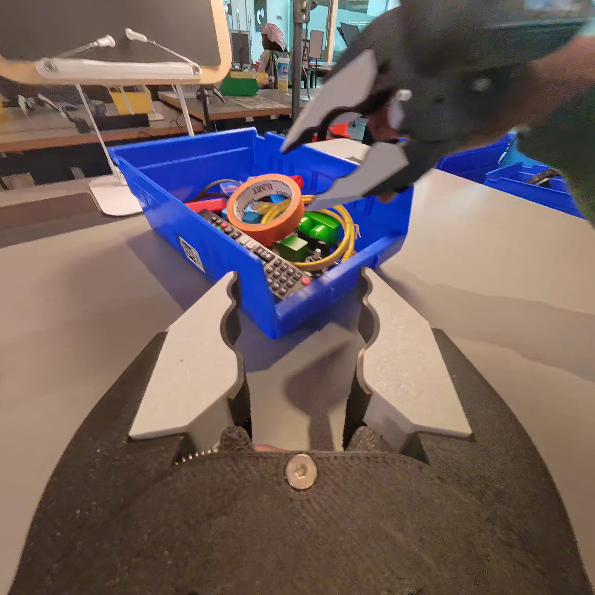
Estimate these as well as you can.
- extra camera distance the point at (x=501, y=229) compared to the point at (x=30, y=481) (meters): 0.264
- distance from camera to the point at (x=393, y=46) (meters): 0.161
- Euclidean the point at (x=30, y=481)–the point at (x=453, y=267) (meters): 0.442
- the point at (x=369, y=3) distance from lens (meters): 4.643
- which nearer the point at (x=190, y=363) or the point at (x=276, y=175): point at (x=190, y=363)
